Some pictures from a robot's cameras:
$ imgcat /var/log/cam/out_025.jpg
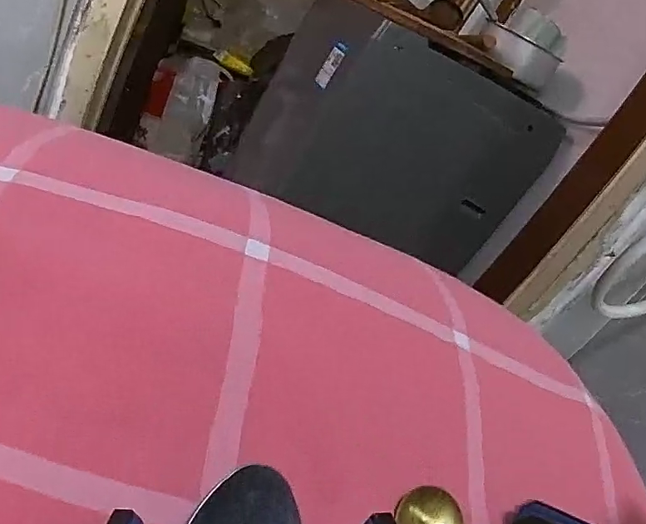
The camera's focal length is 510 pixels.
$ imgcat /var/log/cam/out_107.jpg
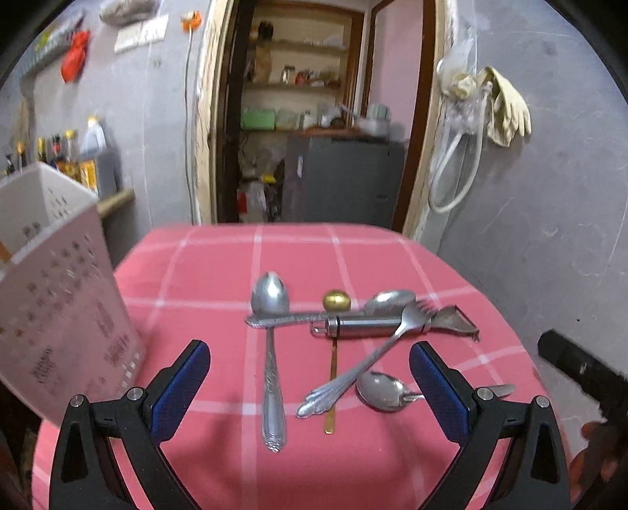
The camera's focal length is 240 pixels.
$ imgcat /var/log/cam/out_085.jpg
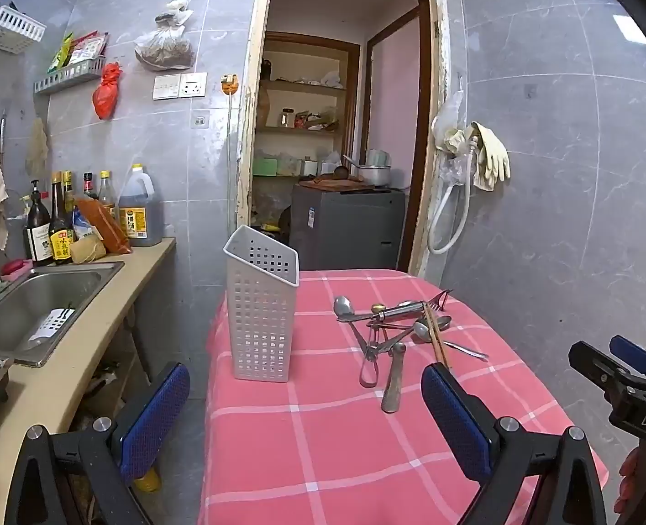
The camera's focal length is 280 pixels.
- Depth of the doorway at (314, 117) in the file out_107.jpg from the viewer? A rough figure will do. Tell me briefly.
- Its depth is about 156 cm.
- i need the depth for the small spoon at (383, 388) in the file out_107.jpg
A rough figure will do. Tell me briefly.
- Roughly 15 cm from the viewpoint.
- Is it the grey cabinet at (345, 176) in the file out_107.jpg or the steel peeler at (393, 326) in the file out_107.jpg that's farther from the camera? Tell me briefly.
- The grey cabinet is more distant.
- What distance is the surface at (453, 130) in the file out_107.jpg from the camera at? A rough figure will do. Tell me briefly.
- Its depth is about 51 cm.
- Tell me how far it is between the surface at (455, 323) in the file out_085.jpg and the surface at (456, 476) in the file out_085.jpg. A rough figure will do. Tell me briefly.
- Estimated: 32 cm.
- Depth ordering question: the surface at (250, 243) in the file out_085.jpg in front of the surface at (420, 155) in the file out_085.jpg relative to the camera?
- yes
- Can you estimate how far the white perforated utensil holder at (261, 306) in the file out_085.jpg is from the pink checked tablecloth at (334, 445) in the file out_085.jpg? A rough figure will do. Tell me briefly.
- I'd say 16 cm.
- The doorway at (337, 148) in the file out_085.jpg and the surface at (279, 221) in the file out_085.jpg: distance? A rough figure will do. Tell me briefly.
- My estimate is 81 cm.
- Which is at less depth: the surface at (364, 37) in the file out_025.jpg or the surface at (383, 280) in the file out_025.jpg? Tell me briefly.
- That's the surface at (383, 280) in the file out_025.jpg.
